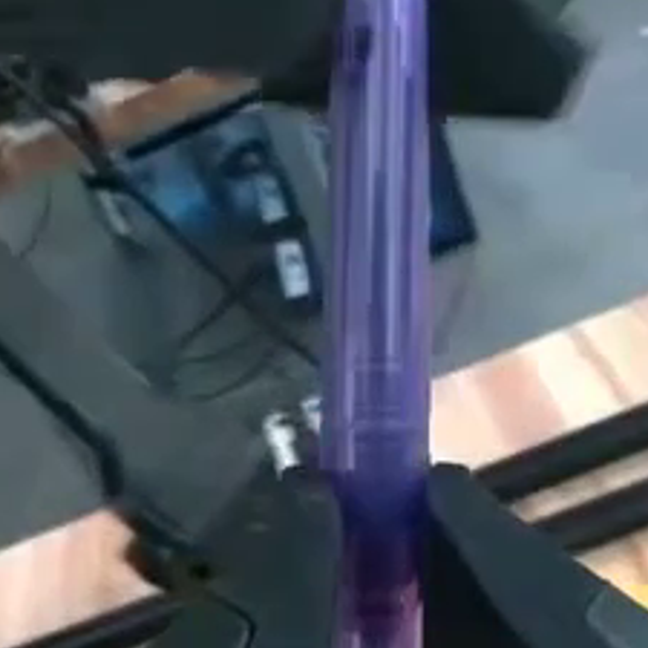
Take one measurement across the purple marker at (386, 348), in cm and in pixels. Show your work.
True span: about 1.0 cm
Opposite edges: (332, 348), (427, 348)
Apparent span = 427 - 332 = 95 px
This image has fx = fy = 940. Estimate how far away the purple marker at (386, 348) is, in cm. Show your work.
Distance from the camera = focal length * true span / apparent span = 940 * 1.0 / 95 = 9.9 cm
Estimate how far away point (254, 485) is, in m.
0.475
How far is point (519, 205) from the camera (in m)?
2.342
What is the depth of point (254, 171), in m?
2.259
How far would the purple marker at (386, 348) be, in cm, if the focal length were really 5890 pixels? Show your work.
Distance from the camera = focal length * true span / apparent span = 5890 * 1.0 / 95 = 62.0 cm
